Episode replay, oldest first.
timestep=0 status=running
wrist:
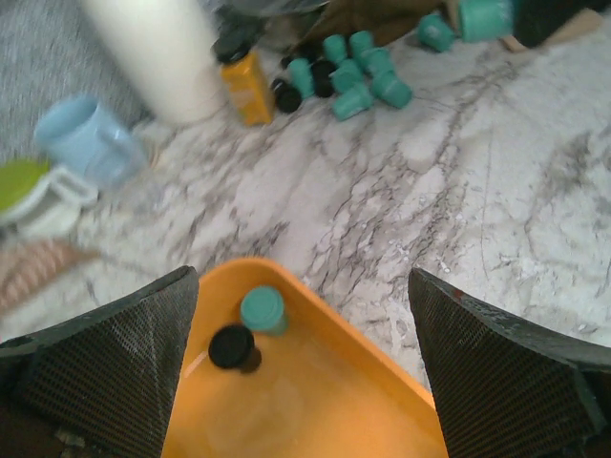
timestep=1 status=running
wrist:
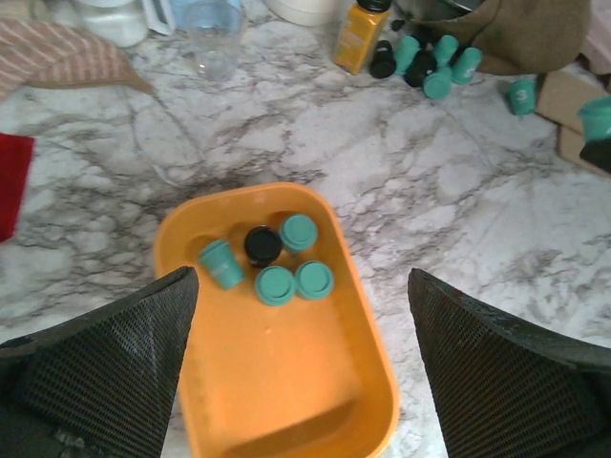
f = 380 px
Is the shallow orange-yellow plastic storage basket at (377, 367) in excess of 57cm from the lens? no
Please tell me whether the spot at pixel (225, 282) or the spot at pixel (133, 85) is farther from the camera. Farther: the spot at pixel (133, 85)
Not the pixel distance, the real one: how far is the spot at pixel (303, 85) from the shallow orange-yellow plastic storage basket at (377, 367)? It's about 35.4cm.
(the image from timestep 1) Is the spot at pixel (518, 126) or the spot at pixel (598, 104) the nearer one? The spot at pixel (598, 104) is nearer the lens.
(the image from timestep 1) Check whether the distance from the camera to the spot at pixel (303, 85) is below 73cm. yes
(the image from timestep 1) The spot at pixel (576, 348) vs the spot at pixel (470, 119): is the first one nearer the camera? yes
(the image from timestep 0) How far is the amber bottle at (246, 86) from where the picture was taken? Roughly 43.7cm.
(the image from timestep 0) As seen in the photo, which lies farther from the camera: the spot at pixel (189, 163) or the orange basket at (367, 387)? It would be the spot at pixel (189, 163).
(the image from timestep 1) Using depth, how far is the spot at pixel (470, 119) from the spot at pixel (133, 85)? I'd say 43.9cm.
